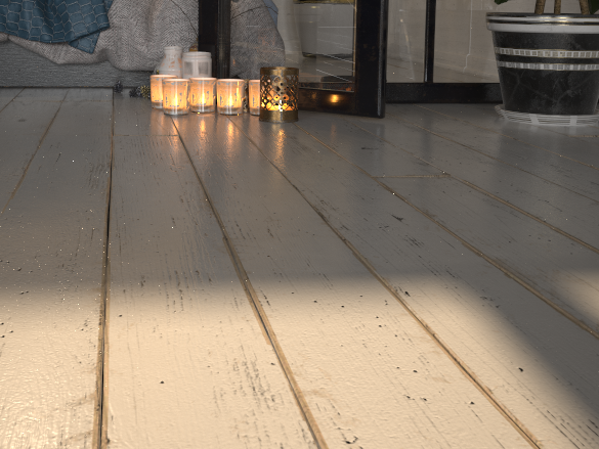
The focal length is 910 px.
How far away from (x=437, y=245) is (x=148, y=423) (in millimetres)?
611

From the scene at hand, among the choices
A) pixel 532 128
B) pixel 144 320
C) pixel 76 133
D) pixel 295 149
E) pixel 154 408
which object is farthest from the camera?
pixel 532 128

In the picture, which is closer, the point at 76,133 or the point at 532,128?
the point at 76,133

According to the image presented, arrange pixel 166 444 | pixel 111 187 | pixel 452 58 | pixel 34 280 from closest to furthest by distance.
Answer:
pixel 166 444 → pixel 34 280 → pixel 111 187 → pixel 452 58

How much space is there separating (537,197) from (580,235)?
0.80 ft

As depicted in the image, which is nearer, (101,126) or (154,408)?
(154,408)

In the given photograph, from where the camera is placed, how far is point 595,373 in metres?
0.83

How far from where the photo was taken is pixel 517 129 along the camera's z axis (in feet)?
7.71

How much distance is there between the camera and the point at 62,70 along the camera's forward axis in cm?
313

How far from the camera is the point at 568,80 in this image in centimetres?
241

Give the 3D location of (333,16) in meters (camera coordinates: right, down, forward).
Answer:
(0.10, -0.57, 2.46)

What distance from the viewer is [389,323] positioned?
0.93m

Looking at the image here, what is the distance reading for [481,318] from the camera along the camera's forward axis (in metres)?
0.96

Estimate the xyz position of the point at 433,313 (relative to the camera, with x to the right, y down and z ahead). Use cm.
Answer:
(14, 9, 97)

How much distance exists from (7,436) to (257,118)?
6.05 feet

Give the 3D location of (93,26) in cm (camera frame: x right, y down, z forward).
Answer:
(-69, -66, 294)

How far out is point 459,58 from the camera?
9.49 ft

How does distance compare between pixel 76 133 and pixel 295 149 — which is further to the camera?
pixel 76 133

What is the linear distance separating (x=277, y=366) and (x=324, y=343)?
7 cm

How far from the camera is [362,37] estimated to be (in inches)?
94.6

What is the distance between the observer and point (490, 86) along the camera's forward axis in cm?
292

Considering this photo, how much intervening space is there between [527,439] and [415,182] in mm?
962

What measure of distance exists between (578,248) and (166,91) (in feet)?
4.80
